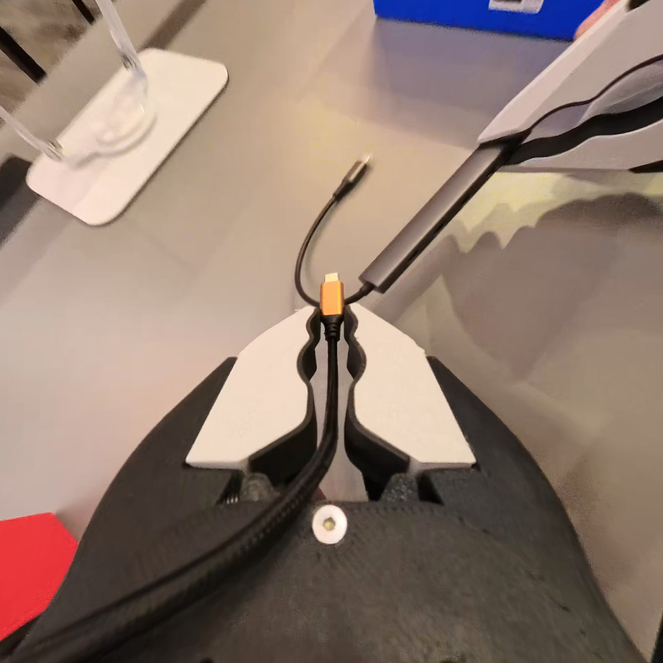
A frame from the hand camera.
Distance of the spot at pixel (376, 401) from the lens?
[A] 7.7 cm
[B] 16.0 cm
[A]
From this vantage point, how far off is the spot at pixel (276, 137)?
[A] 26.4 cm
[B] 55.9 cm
[A]
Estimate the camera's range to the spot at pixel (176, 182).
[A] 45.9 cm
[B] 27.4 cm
[B]
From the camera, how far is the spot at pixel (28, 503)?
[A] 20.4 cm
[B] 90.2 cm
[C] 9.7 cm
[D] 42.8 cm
[A]
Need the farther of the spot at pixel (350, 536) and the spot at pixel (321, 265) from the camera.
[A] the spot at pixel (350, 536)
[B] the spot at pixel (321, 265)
[B]
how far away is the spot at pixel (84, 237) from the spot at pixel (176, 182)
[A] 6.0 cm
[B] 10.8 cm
[B]
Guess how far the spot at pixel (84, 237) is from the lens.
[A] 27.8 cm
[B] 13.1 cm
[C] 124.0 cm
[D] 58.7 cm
[A]
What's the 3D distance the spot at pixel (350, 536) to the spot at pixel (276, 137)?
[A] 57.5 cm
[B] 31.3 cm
[B]
